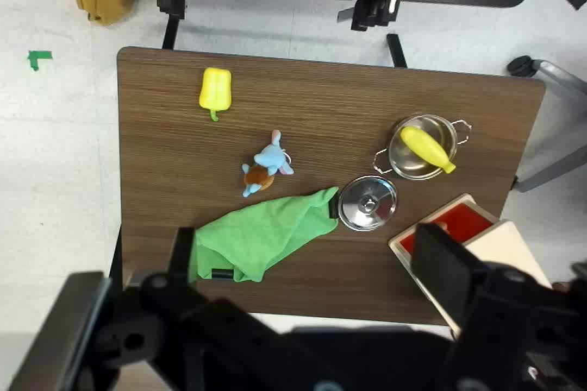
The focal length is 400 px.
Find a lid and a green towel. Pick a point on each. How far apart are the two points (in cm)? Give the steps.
Lid: pixel (368, 194), depth ≈ 65.6 cm
Green towel: pixel (245, 242), depth ≈ 66.8 cm
Gap in the image plane ≈ 21.7 cm
Depth gap = 66.8 - 65.6 = 1.2 cm
Distance = √(gap in the image plane² + depth gap²) = √(21.7² + 1.2²) = 21.7 cm
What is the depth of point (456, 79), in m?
0.588
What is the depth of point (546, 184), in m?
1.400
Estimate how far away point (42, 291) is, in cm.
164.3
